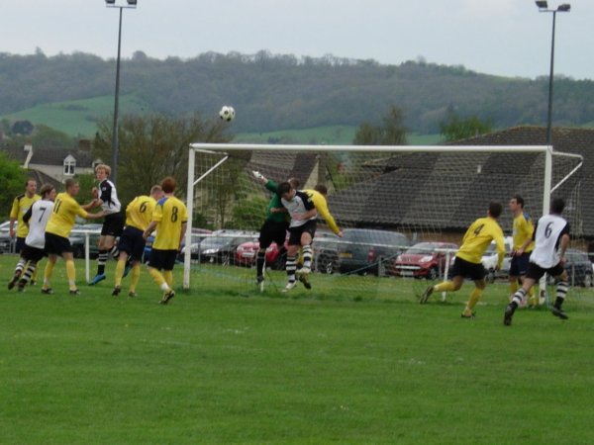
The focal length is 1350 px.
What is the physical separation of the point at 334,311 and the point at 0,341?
710 cm

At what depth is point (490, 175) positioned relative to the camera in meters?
26.2

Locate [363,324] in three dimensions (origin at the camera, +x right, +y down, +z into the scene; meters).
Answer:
(0.89, 1.36, 17.97)

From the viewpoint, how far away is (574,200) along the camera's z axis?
2617 centimetres

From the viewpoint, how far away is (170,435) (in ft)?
30.7

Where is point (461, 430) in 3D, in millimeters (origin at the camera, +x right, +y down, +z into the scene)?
(1190, 1504, 9766)

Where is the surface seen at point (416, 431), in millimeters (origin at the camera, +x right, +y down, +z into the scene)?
(855, 1501, 9695)

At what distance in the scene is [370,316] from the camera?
765 inches

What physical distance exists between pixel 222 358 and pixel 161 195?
8.82m

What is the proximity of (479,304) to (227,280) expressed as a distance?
5.05 metres

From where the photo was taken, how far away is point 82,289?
23.7 m

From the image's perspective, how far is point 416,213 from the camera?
26688 millimetres

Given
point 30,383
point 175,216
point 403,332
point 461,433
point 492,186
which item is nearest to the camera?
point 461,433

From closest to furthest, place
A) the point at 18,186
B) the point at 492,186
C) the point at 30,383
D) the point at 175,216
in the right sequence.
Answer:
the point at 30,383
the point at 175,216
the point at 492,186
the point at 18,186

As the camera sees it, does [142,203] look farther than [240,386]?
Yes

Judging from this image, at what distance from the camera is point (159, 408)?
10312 mm

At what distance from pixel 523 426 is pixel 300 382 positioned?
2515 millimetres

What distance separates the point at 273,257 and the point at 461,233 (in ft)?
12.0

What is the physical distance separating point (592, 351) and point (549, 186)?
7803 mm

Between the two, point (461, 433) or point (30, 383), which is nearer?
point (461, 433)

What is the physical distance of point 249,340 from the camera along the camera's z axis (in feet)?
50.1

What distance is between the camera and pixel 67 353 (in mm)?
13422

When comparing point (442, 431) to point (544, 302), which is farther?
point (544, 302)
